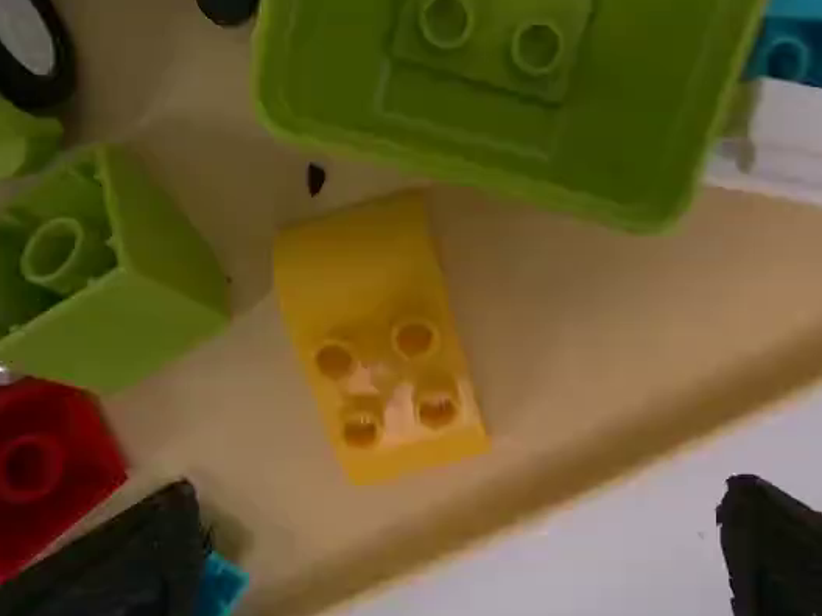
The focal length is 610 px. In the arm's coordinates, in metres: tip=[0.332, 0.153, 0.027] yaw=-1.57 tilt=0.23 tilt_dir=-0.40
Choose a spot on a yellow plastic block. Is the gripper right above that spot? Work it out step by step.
Yellow plastic block: at (385, 341)
Spot straight below the gripper: (449, 417)
Gap right in the picture ≈ -0.013 m
Gap up in the picture ≈ 0.017 m
Picture right, in the arm's axes = (cos(yaw), sin(yaw)) = (cos(-1.57), sin(-1.57)) = (0.001, -1.000)
Picture up, in the arm's axes = (-sin(yaw), cos(yaw)) = (1.000, 0.001)
Move = gap right × picture right + gap up × picture up = -0.013 × (0.001, -1.000) + 0.017 × (1.000, 0.001) = (0.017, 0.013) m
New position = tip + move = (0.332, 0.153) + (0.017, 0.013) = (0.349, 0.166) m
Length of the move = √(0.017² + 0.013²) = 0.021 m
Lined up (within 0.02 m)? 0.021 ≥ 0.02, so no
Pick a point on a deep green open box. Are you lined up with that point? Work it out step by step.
Deep green open box: at (526, 53)
Spot straight below the gripper: (449, 417)
Gap right in the picture ≈ 0.014 m
Gap up in the picture ≈ 0.071 m
Picture right, in the arm's axes = (cos(yaw), sin(yaw)) = (cos(-1.57), sin(-1.57)) = (0.001, -1.000)
Picture up, in the arm's axes = (-sin(yaw), cos(yaw)) = (1.000, 0.001)
Move = gap right × picture right + gap up × picture up = 0.014 × (0.001, -1.000) + 0.071 × (1.000, 0.001) = (0.071, -0.014) m
New position = tip + move = (0.332, 0.153) + (0.071, -0.014) = (0.403, 0.139) m
Length of the move = √(0.071² + (-0.014)²) = 0.072 m
Lined up (within 0.02 m)? 0.072 ≥ 0.02, so no
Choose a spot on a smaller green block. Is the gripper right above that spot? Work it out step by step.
Smaller green block: at (129, 263)
Spot straight below the gripper: (449, 417)
Gap right in the picture ≈ -0.054 m
Gap up in the picture ≈ 0.037 m
Picture right, in the arm's axes = (cos(yaw), sin(yaw)) = (cos(-1.57), sin(-1.57)) = (0.001, -1.000)
Picture up, in the arm's axes = (-sin(yaw), cos(yaw)) = (1.000, 0.001)
Move = gap right × picture right + gap up × picture up = -0.054 × (0.001, -1.000) + 0.037 × (1.000, 0.001) = (0.037, 0.054) m
New position = tip + move = (0.332, 0.153) + (0.037, 0.054) = (0.369, 0.207) m
Length of the move = √(0.037² + 0.054²) = 0.065 m
Lined up (within 0.02 m)? 0.065 ≥ 0.02, so no
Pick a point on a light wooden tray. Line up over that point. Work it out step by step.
Light wooden tray: at (621, 335)
Spot straight below the gripper: (449, 417)
Gap right in the picture ≈ 0.043 m
Gap up in the picture ≈ 0.010 m
Picture right, in the arm's axes = (cos(yaw), sin(yaw)) = (cos(-1.57), sin(-1.57)) = (0.001, -1.000)
Picture up, in the arm's axes = (-sin(yaw), cos(yaw)) = (1.000, 0.001)
Move = gap right × picture right + gap up × picture up = 0.043 × (0.001, -1.000) + 0.010 × (1.000, 0.001) = (0.010, -0.043) m
New position = tip + move = (0.332, 0.153) + (0.010, -0.043) = (0.342, 0.110) m
Length of the move = √(0.010² + (-0.043)²) = 0.044 m
Lined up already (within 0.02 m)? 0.044 ≥ 0.02, so no
